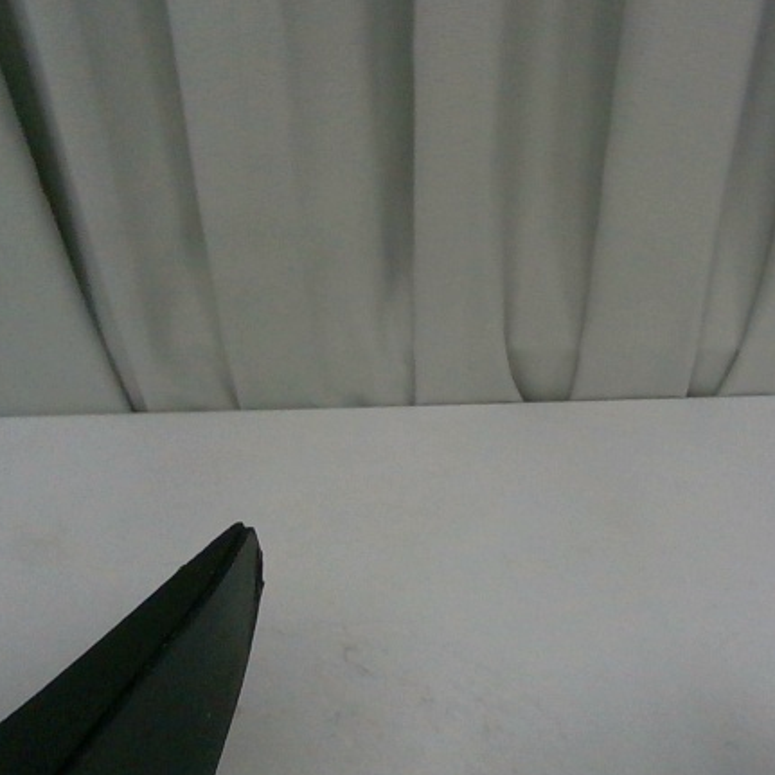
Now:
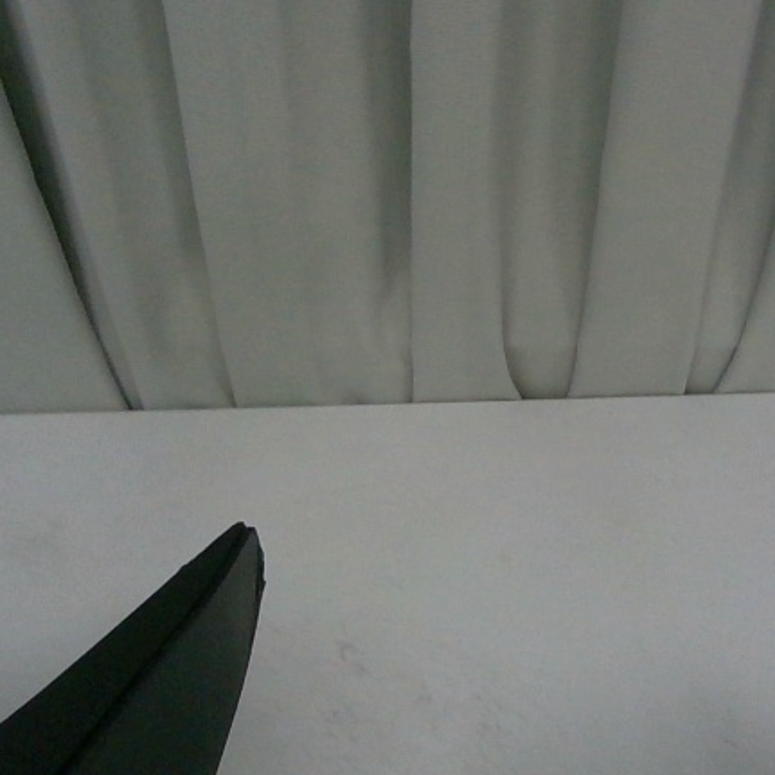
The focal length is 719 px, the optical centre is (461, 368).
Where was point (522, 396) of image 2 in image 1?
[524, 399]
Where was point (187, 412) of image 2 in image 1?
[190, 414]
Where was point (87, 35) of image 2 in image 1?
[92, 38]
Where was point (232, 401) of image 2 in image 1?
[236, 404]
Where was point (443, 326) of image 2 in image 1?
[445, 328]
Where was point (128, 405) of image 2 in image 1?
[132, 407]
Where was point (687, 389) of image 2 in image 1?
[690, 391]
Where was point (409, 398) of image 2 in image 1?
[411, 400]
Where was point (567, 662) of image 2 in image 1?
[569, 664]
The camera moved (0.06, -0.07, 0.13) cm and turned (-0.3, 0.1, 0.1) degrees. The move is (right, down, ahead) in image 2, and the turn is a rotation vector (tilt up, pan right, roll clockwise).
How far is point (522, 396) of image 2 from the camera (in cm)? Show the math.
Match in image 1: (524, 399)
Lens distortion: small
With the camera's turn undone = (524, 399) rotated by (0.3, -0.1, -0.1) degrees = (523, 395)
Parallax in x = 523 - 522 = 1 px, too small to triangulate
Depth by eye: about 59.2 cm
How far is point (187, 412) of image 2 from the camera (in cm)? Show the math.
Match in image 1: (190, 414)
Lens distortion: small
With the camera's turn undone = (190, 414) rotated by (0.3, -0.1, -0.1) degrees = (189, 411)
Parallax in x = 189 - 187 = 2 px, too small to triangulate
Depth by eye: about 58.3 cm
